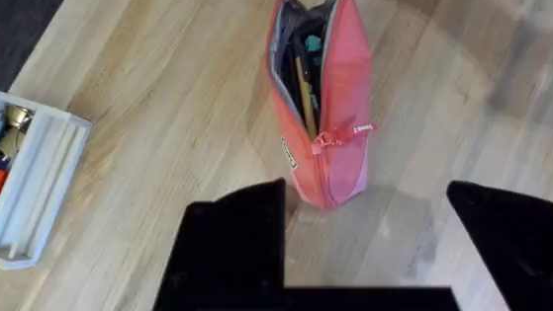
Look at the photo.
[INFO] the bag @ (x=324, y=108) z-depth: 340 mm.
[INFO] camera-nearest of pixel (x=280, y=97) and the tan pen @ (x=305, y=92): Pixel (x=280, y=97).
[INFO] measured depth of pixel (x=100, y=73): 472 mm.
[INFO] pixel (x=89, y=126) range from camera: 455 mm.
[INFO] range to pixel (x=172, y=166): 438 mm.
